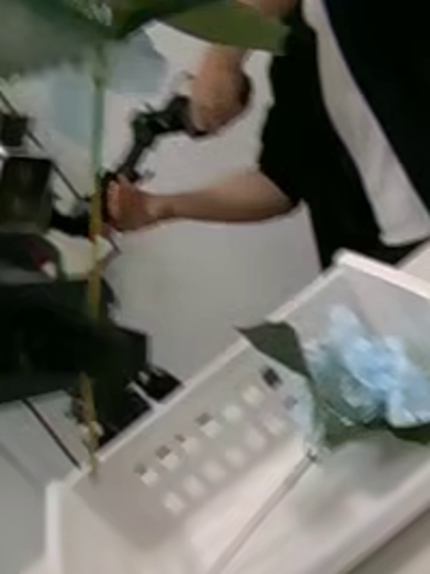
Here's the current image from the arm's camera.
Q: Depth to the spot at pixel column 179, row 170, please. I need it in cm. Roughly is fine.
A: I'd say 243 cm.
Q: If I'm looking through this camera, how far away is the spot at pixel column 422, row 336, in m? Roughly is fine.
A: 0.68 m, roughly.
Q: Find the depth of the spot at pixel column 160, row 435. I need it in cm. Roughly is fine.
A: Close to 81 cm.
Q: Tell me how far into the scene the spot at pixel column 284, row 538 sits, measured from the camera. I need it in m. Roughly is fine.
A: 0.68 m, roughly.
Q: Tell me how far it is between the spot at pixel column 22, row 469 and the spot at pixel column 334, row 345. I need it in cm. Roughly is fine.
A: ~188 cm
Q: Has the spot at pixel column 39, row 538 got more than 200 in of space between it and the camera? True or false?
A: false
